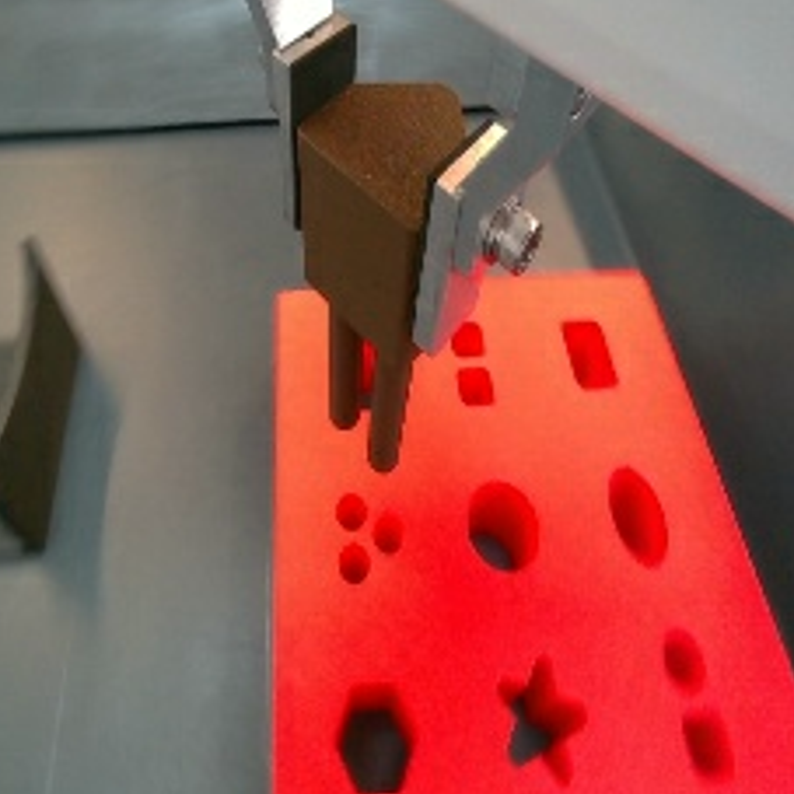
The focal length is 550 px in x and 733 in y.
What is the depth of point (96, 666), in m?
0.291
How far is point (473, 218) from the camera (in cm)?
10.6
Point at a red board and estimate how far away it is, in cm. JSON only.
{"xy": [554, 547], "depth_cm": 26.5}
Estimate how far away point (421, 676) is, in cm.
24.0
